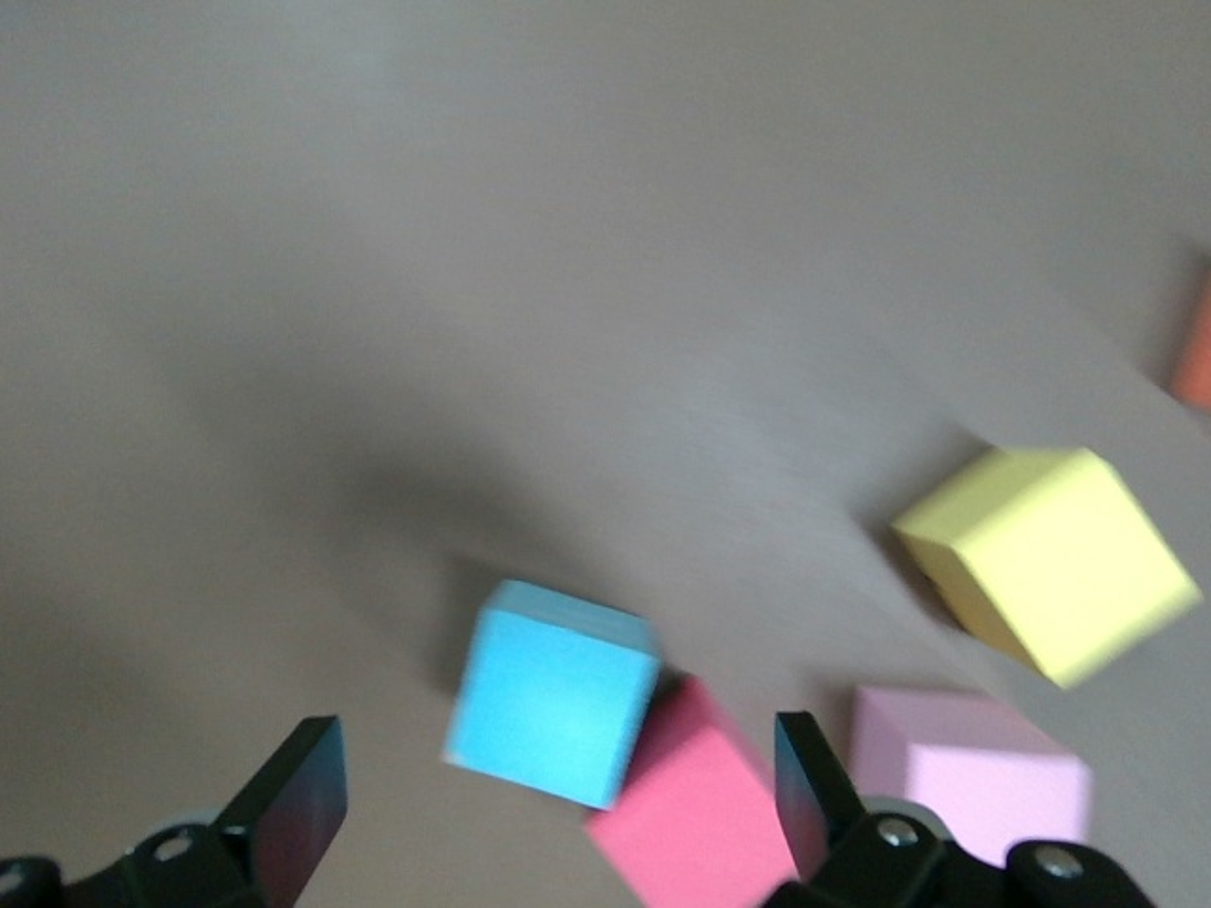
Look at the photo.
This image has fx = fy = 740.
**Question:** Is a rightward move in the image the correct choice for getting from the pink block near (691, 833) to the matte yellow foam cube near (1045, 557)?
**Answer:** yes

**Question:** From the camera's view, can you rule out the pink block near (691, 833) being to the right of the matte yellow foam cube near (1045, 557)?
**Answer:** yes

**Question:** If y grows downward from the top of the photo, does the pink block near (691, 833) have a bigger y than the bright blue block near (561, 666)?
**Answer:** yes

